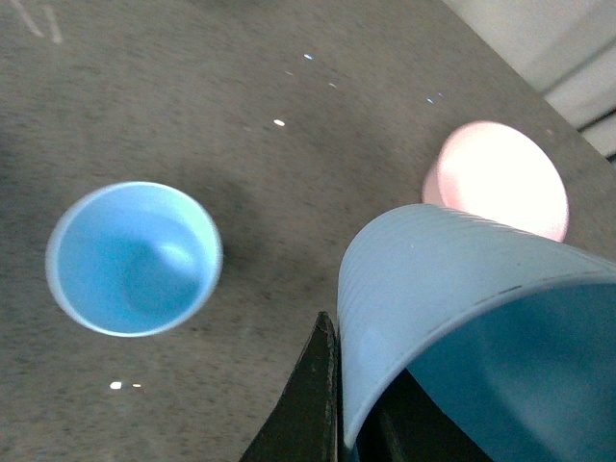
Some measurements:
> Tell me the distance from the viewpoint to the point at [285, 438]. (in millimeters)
60 mm
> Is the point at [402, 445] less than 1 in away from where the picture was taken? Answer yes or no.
No
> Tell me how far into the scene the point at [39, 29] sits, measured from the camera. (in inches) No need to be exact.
11 in
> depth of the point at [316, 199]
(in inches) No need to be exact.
12 in
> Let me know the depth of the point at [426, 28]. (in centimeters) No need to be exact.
40 cm
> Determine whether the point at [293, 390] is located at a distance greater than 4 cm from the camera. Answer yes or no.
Yes
